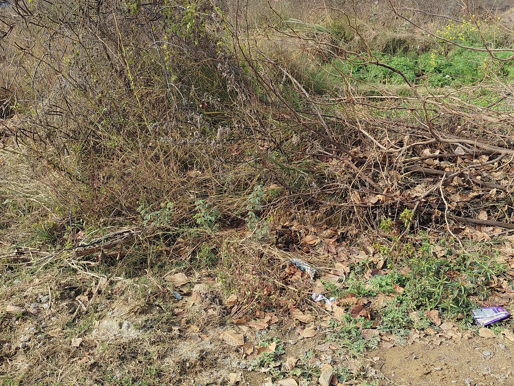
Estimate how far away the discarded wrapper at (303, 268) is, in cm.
310.1
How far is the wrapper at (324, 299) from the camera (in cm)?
282.6
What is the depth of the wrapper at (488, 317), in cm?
253.0
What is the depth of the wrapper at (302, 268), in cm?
310.1
